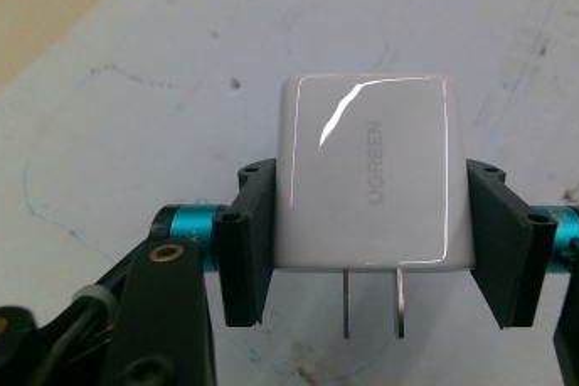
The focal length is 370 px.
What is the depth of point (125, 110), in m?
0.168
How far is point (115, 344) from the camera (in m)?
0.050
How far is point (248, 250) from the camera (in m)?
0.075
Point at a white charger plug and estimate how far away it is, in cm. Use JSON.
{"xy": [372, 187], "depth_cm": 9.3}
